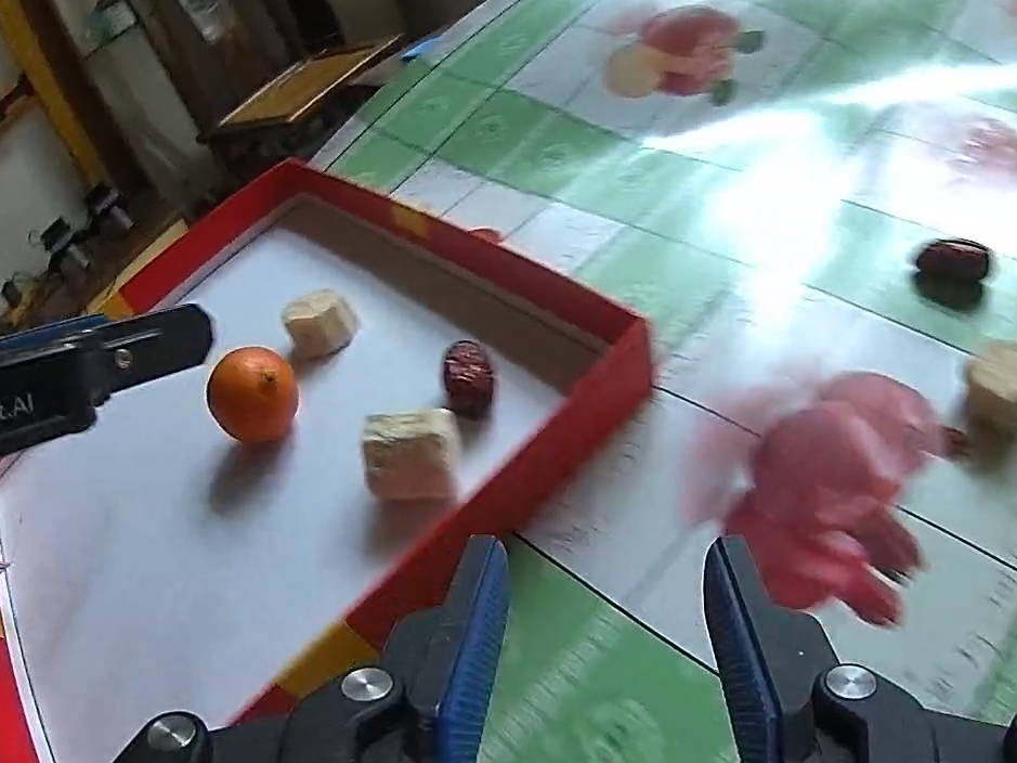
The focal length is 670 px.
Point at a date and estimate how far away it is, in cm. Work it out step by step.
Position in the image: (469, 374)
Edges: (468, 339), (468, 421)
Size in pixels = 421 − 339 = 82 px
Physical size ≈ 2.7 cm
Depth = focal length × physical size / size in pixels = 670 × 2.7 / 82 = 22.1 cm
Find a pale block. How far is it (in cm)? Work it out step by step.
Position in the image: (412, 454)
Edges: (411, 412), (411, 502)
Size in pixels = 502 − 412 = 90 px
Physical size ≈ 2.7 cm
Depth = focal length × physical size / size in pixels = 670 × 2.7 / 90 = 20.1 cm
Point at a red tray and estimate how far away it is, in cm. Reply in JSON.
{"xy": [577, 398], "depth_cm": 18.7}
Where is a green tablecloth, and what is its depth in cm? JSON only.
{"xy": [624, 705], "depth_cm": 15.7}
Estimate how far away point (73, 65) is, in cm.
126.0
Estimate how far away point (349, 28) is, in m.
1.607
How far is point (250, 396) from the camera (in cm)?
21.1
